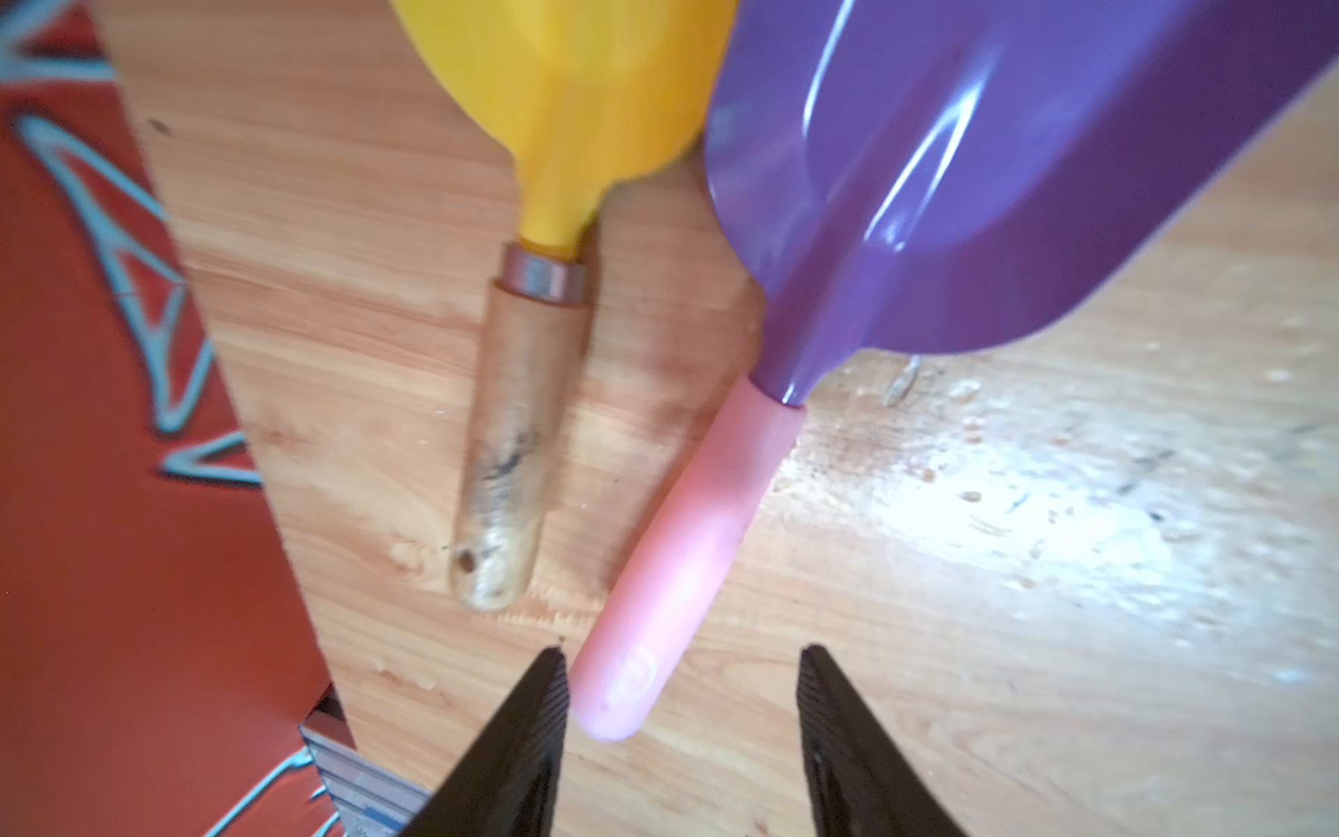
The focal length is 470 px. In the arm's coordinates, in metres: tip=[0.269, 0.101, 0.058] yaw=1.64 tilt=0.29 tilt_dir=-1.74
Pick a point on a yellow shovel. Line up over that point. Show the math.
Yellow shovel: at (572, 86)
Where the gripper would land: (699, 600)
Error right in the picture ≈ -0.031 m
Error up in the picture ≈ 0.101 m
Picture right, in the arm's axes = (cos(yaw), sin(yaw)) = (cos(1.64), sin(1.64)) = (-0.069, 0.998)
Picture up, in the arm's axes = (-sin(yaw), cos(yaw)) = (-0.998, -0.069)
Move = error right × picture right + error up × picture up = -0.031 × (-0.069, 0.998) + 0.101 × (-0.998, -0.069) = (-0.099, -0.038) m
New position = tip + move = (0.269, 0.101) + (-0.099, -0.038) = (0.170, 0.063) m
Length of the move = √((-0.099)² + (-0.038)²) = 0.106 m
Lined up already (within 0.02 m)? 0.106 ≥ 0.02, so no
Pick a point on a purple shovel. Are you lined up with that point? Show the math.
Purple shovel: at (978, 182)
Where the gripper would land: (699, 600)
Error right in the picture ≈ 0.045 m
Error up in the picture ≈ 0.085 m
Picture right, in the arm's axes = (cos(yaw), sin(yaw)) = (cos(1.64), sin(1.64)) = (-0.069, 0.998)
Picture up, in the arm's axes = (-sin(yaw), cos(yaw)) = (-0.998, -0.069)
Move = error right × picture right + error up × picture up = 0.045 × (-0.069, 0.998) + 0.085 × (-0.998, -0.069) = (-0.088, 0.039) m
New position = tip + move = (0.269, 0.101) + (-0.088, 0.039) = (0.181, 0.140) m
Length of the move = √((-0.088)² + 0.039²) = 0.096 m
Lined up (within 0.02 m)? 0.096 ≥ 0.02, so no
